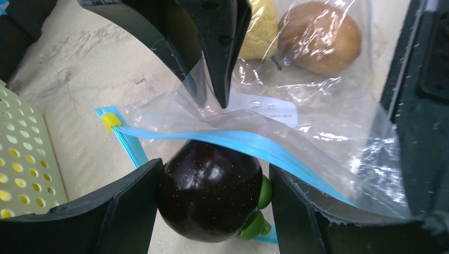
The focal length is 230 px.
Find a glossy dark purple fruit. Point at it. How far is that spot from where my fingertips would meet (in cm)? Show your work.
Where the fingertips would meet: at (216, 165), depth: about 14.8 cm
Glossy dark purple fruit: at (208, 194), depth: about 11.2 cm
Forward = object depth - fingertip depth = 11.2 - 14.8 = -3.6 cm
Right of the fingertips: about -0.2 cm
Down from the fingertips: about 0.8 cm
Total distance = sqrt(forward^2 + right^2 + down^2) = sqrt((-3.6)^2 + (-0.2)^2 + 0.8^2) = 3.7 cm
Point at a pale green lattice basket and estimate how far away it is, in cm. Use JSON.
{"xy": [32, 186], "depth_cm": 18.4}
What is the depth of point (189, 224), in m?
0.113
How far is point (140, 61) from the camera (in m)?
0.292
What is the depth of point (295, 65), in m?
0.242
